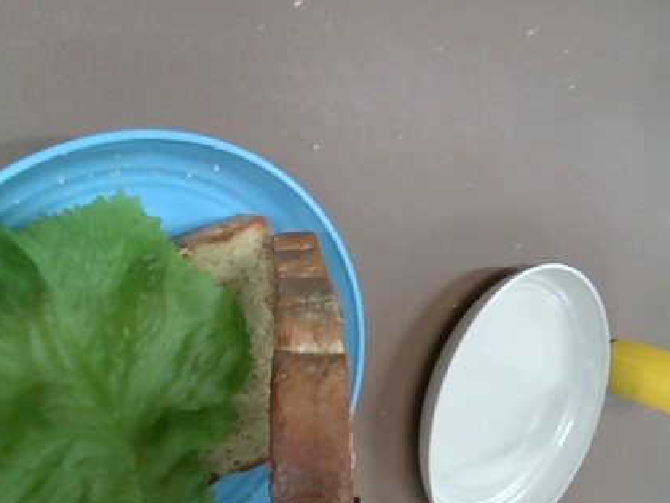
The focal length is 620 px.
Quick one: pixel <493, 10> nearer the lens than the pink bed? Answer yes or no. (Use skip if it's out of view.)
skip
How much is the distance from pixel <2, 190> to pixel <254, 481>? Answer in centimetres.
It comes to 17.3 centimetres.
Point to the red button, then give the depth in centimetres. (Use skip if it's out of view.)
skip
